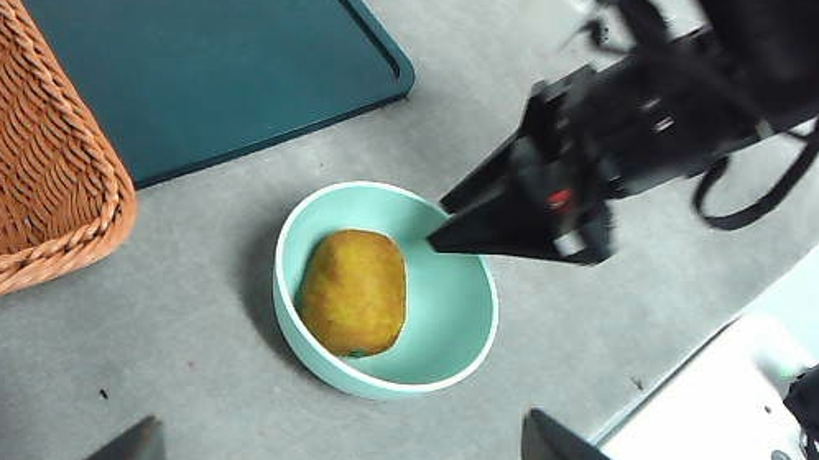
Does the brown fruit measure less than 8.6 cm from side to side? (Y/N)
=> Y
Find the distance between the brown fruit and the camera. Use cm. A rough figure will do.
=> 37
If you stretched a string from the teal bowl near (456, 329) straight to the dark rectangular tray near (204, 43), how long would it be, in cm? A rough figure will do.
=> 25
